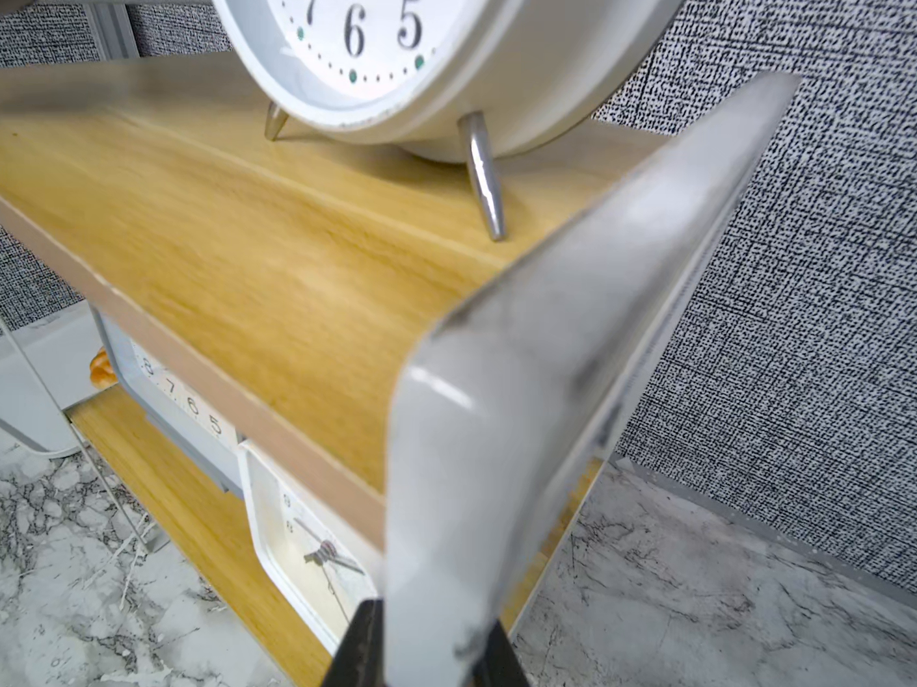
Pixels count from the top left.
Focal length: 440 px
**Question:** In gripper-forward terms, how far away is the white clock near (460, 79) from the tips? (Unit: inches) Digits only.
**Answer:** 1.5

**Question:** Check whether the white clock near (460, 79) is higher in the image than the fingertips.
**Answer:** yep

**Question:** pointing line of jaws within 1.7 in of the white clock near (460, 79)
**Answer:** nope

